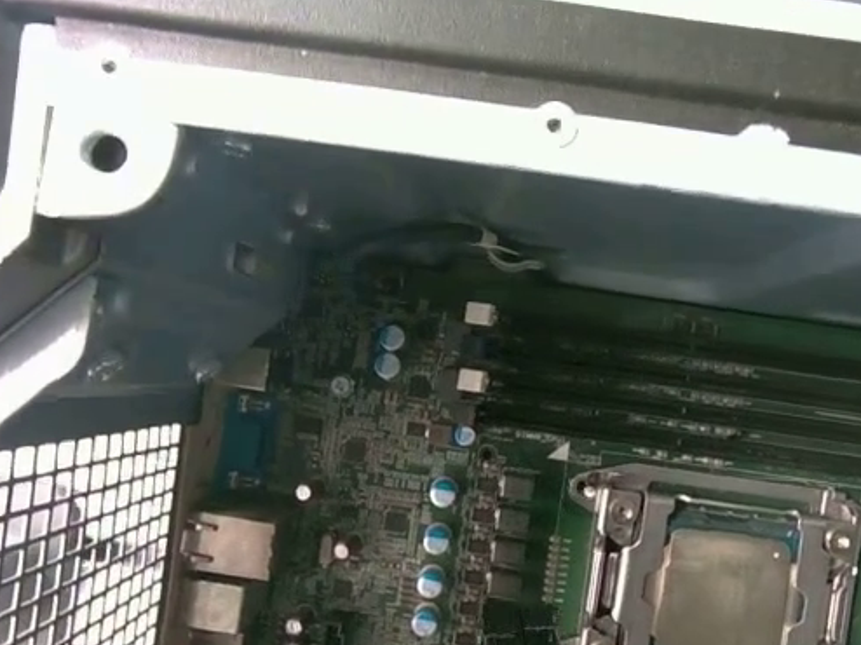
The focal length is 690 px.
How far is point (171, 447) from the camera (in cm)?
18.4
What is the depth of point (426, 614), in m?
0.22
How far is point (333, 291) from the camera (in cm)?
22.6
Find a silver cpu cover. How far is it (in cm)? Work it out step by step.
Location: (722, 579)
Opposite edges: (591, 569), (850, 603)
Size in the image = sqrt((850 - 591)^2 + (603 - 569)^2) = 261 px
Real size ≈ 8.2 cm
Distance = focal length * real size / size in the image = 690 * 8.2 / 261 = 21.7 cm
